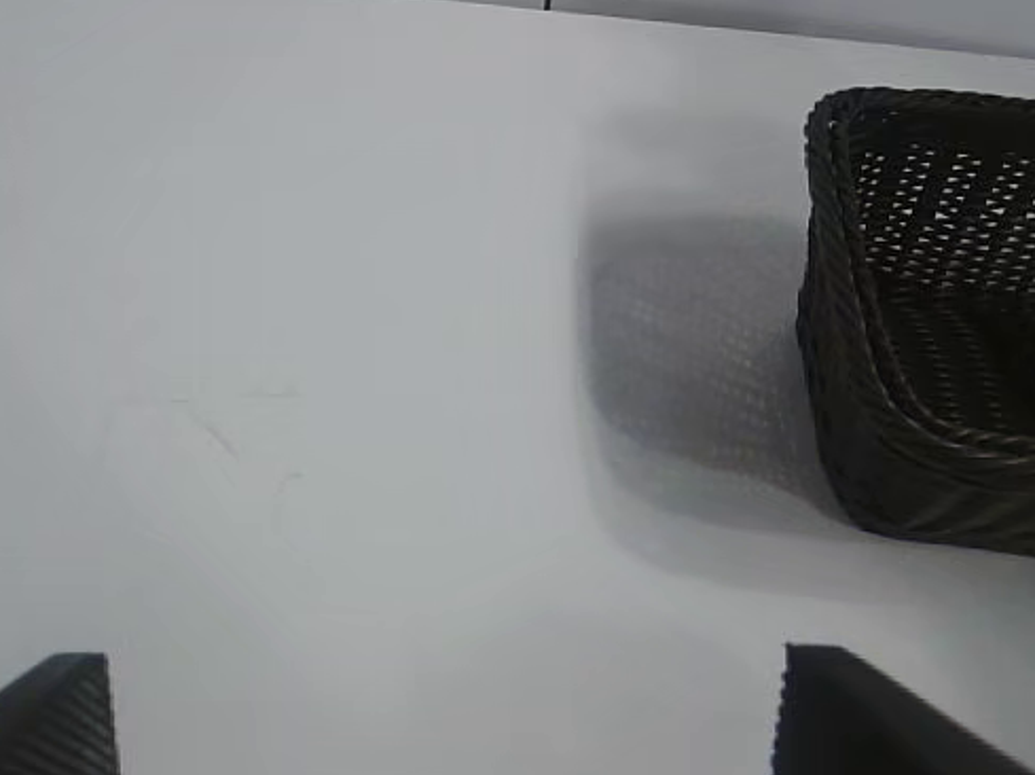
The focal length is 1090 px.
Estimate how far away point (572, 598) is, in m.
0.41
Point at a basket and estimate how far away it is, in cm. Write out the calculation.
Location: (966, 208)
Edge pixels: (958, 94), (958, 543)
Apparent size = 543 - 94 = 449 px
Physical size ~ 18.7 cm
Distance = focal length * physical size / apparent size = 1090 * 18.7 / 449 = 45.4 cm
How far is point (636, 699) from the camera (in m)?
0.39
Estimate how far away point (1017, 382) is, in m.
0.49
